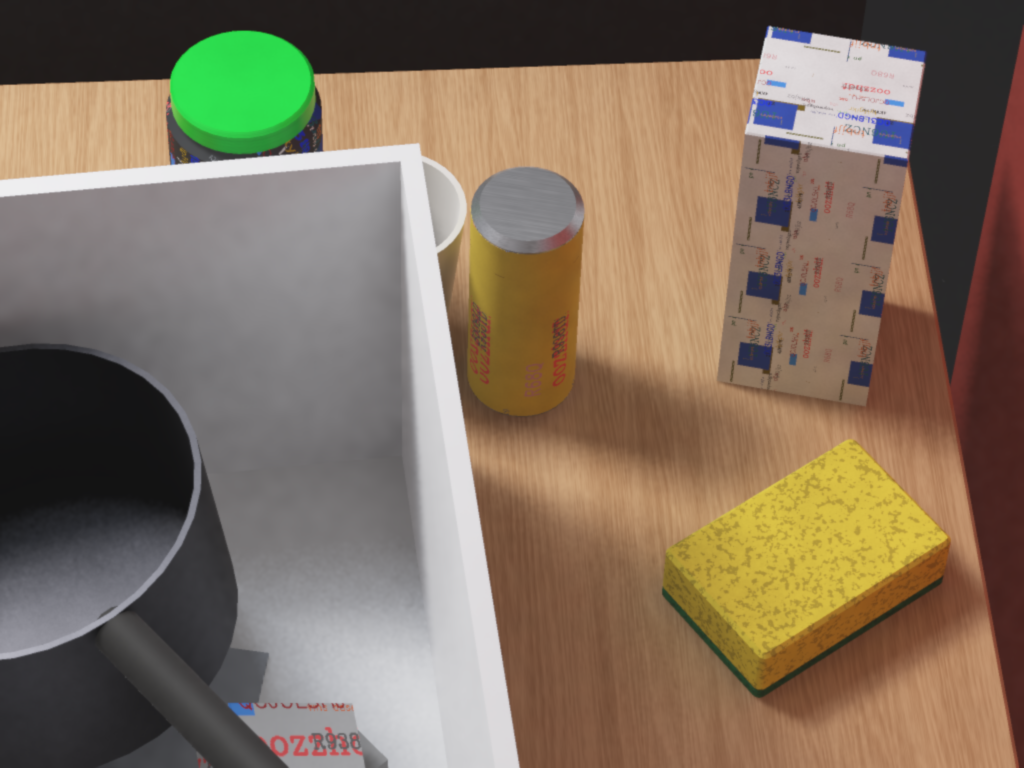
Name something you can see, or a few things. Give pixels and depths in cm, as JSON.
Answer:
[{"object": "box", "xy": [817, 213], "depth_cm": 159.8}, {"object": "can", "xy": [524, 290], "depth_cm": 161.2}]

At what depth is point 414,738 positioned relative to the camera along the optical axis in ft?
5.181

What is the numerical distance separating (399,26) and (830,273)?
1.412 ft

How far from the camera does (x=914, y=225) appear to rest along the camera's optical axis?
5.829 ft

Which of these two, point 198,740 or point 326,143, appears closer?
point 198,740

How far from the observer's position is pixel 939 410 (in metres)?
1.704

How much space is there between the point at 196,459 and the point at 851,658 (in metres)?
0.336

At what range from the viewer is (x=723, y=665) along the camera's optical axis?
1610 millimetres

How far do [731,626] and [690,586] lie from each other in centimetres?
3.0

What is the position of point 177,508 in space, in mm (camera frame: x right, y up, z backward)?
(-153, -57, -1583)

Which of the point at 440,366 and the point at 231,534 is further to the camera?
the point at 231,534

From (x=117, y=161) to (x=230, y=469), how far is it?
0.694ft

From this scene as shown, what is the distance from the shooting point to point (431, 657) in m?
1.606

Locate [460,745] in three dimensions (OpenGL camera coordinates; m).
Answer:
(-0.022, -0.155, -1.481)

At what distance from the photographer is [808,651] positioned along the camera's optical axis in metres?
1.596

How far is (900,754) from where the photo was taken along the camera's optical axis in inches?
62.33

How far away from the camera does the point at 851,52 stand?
5.237ft

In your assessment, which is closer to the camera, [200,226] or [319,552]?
[200,226]
